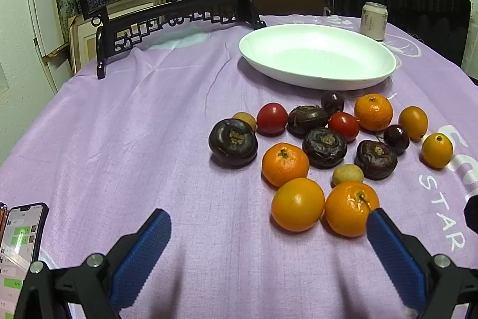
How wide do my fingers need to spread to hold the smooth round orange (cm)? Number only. 3.5
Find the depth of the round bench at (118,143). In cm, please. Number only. 23.7
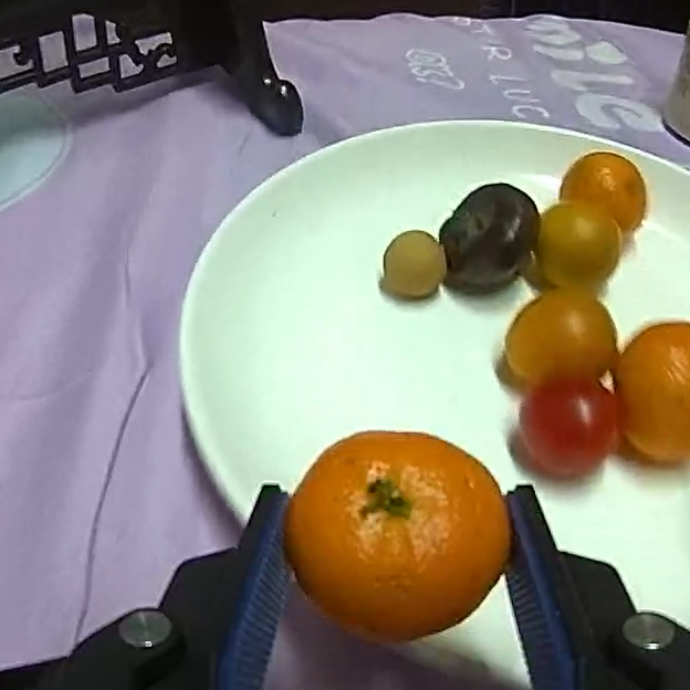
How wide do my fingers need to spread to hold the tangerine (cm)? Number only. 3.6
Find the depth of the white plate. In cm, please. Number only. 23.7
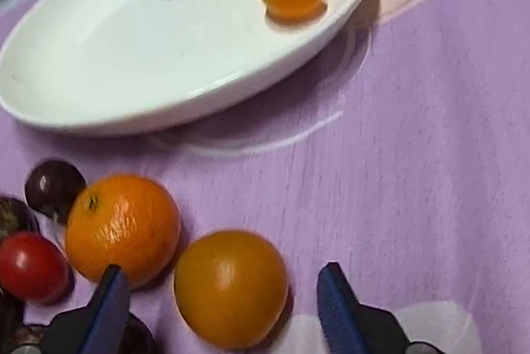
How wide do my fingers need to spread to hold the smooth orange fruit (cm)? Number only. 3.6
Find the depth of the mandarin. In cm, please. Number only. 14.1
